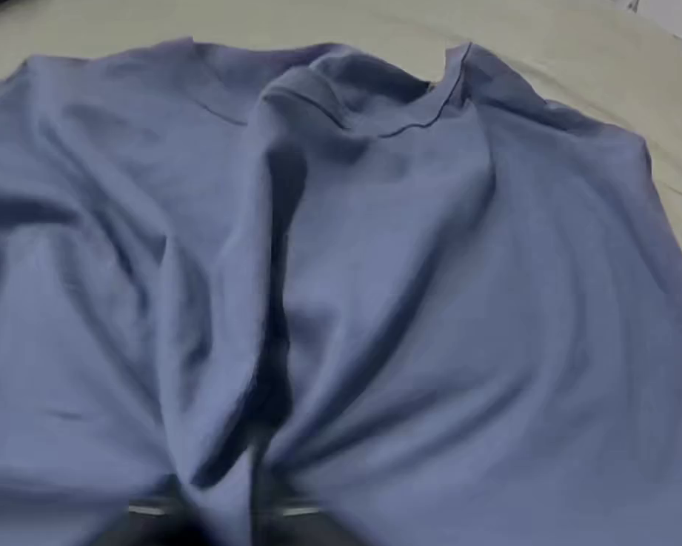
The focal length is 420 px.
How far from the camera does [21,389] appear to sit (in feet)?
0.312

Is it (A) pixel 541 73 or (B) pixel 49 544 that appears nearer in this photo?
(B) pixel 49 544

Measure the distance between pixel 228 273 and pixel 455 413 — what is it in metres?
0.079

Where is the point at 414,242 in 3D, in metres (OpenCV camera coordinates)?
(0.025, -0.010, 0.142)

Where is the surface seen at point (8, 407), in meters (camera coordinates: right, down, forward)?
(-0.095, 0.040, 0.091)

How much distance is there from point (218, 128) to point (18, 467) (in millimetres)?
144

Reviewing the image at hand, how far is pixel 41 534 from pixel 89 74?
0.646ft

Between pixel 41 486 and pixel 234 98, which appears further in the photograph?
pixel 234 98

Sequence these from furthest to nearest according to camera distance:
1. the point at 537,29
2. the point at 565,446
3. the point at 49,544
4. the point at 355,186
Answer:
1. the point at 537,29
2. the point at 355,186
3. the point at 565,446
4. the point at 49,544

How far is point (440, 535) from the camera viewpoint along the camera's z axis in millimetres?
100

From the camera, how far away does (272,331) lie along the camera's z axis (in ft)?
0.398

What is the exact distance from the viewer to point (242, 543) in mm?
78

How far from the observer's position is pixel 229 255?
120 millimetres

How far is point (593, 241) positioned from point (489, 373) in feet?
0.315

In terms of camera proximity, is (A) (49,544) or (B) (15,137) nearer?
(A) (49,544)

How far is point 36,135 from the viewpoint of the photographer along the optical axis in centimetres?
13.9

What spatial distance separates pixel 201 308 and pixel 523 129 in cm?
18.9

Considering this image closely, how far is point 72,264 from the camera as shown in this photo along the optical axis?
0.383ft

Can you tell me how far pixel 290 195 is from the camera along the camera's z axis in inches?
5.85

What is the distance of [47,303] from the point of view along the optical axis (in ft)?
0.350

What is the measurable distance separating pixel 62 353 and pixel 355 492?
0.093 meters

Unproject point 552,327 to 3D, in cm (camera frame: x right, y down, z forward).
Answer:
(7.9, 1.9, 14.6)

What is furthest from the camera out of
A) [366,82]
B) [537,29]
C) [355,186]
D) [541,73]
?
[537,29]
